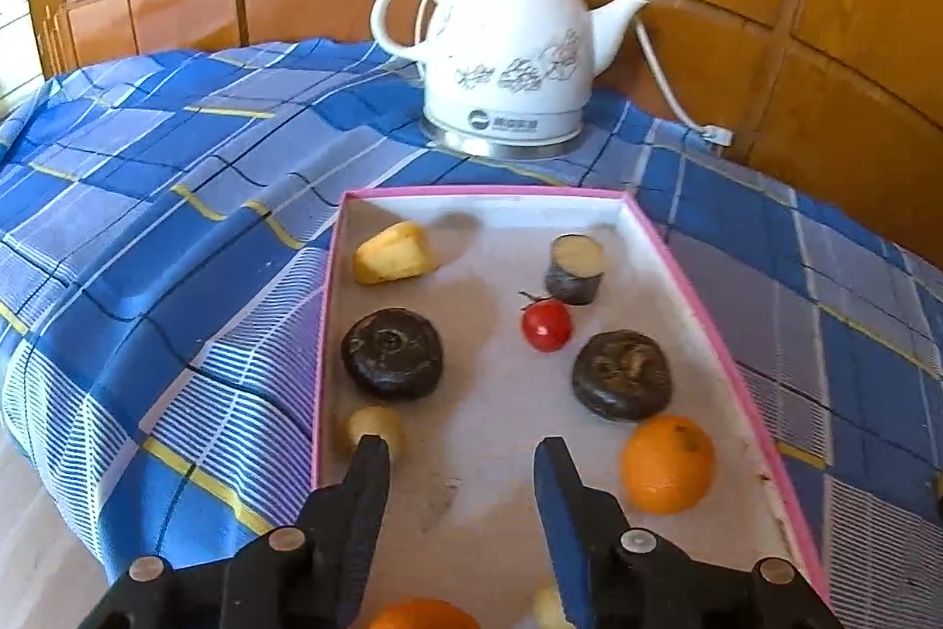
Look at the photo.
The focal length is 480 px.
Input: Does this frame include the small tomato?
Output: Yep
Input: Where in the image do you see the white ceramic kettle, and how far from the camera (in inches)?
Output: column 508, row 55, 13 in
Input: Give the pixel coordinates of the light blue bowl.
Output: I can't find the light blue bowl in this picture.
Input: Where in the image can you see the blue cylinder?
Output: I can't find the blue cylinder in this picture.
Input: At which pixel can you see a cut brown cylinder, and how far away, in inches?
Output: column 574, row 268, 10 in
